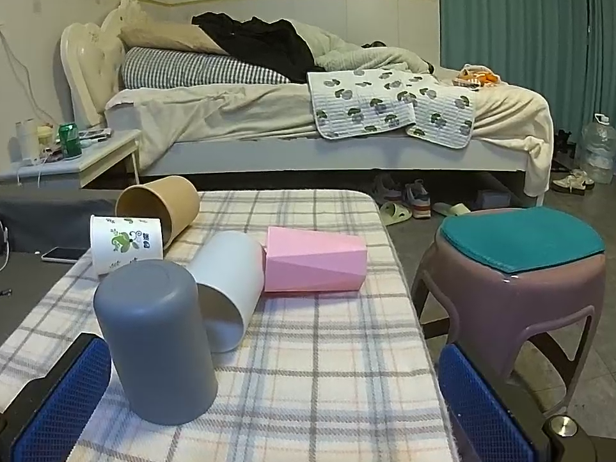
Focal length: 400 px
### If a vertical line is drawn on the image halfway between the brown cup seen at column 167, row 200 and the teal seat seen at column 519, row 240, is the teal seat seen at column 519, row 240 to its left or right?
right

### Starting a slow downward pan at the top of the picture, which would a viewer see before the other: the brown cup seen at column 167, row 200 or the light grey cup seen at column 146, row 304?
the brown cup

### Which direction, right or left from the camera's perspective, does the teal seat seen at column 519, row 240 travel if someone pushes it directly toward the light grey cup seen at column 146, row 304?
left

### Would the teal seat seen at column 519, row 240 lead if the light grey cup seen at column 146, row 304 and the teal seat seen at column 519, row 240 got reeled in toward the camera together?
no

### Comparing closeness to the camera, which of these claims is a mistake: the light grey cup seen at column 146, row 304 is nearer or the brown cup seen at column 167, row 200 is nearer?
the brown cup is nearer

